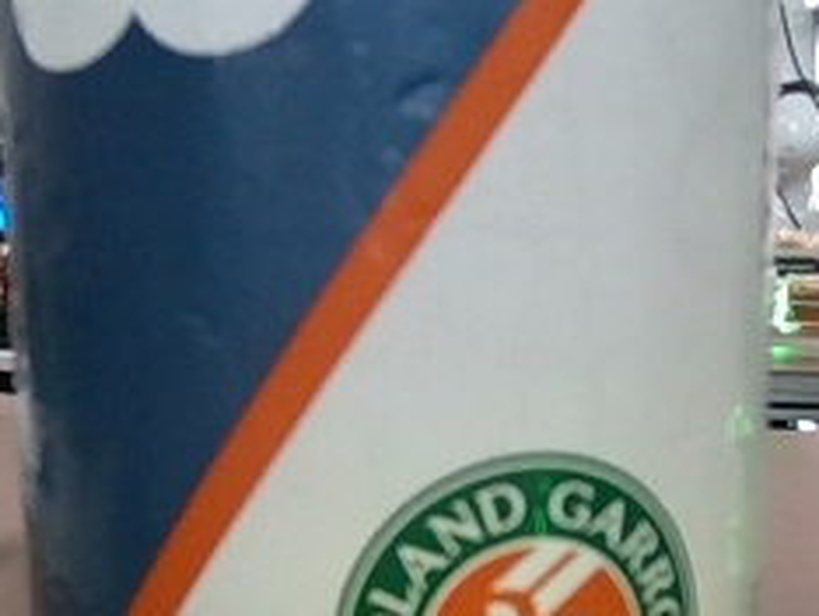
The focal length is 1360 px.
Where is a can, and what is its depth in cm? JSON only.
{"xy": [393, 337], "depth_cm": 8.9}
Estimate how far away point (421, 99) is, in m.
0.087
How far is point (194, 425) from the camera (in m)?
0.092
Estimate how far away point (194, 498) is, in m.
0.093
